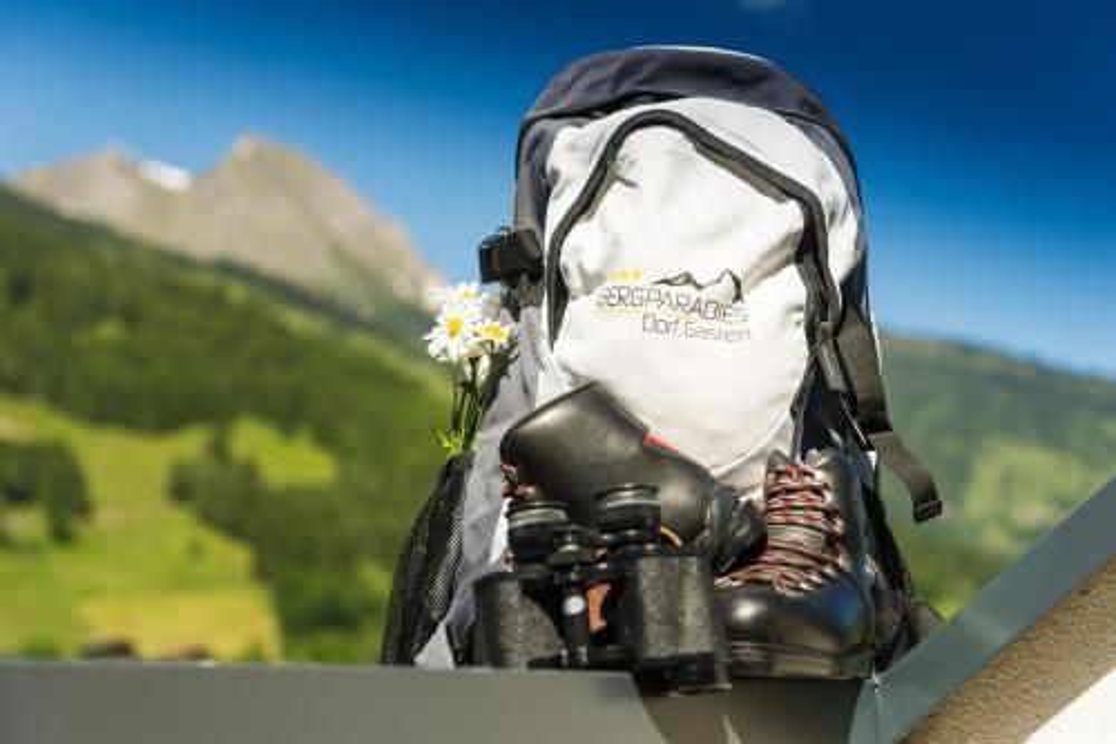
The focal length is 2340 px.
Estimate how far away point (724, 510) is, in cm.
152.7
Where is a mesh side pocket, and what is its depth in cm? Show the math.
Pixel: (427, 566)
Opposite edges: (398, 662), (463, 454)
Apparent span = sqrt((463 - 398)^2 + (662 - 454)^2) = 218 px
Physical span: about 17.9 cm
Depth = focal length * physical span / apparent span = 2340 * 17.9 / 218 = 192.1 cm
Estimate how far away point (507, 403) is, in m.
1.929
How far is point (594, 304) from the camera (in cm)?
177.0
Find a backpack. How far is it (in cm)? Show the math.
Pixel: (675, 307)
Opposite edges: (465, 660), (773, 65)
Apparent span = sqrt((773 - 465)^2 + (660 - 65)^2) = 670 px
Physical span: about 52.2 cm
Depth = focal length * physical span / apparent span = 2340 * 52.2 / 670 = 182.3 cm
